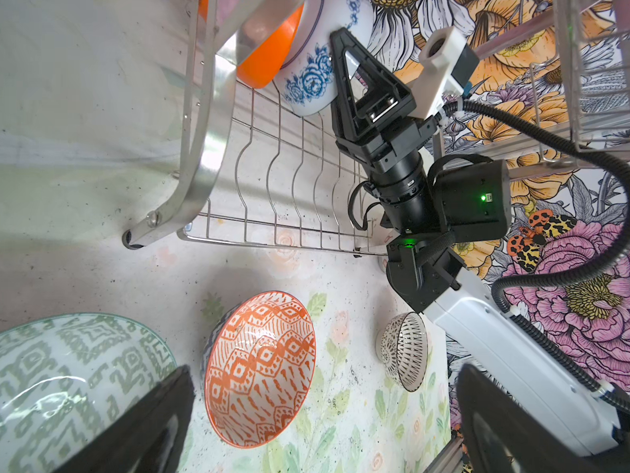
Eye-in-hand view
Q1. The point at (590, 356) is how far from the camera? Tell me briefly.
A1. It's roughly 22.7 inches from the lens.

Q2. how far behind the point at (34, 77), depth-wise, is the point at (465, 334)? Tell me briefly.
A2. That's about 3.7 inches.

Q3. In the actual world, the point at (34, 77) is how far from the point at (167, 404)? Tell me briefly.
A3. ~9.5 inches

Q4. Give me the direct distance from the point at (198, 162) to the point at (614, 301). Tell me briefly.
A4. I'd say 33.2 inches.

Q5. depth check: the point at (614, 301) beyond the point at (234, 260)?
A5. yes

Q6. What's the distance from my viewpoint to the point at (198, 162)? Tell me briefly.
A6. Its depth is about 5.0 inches.

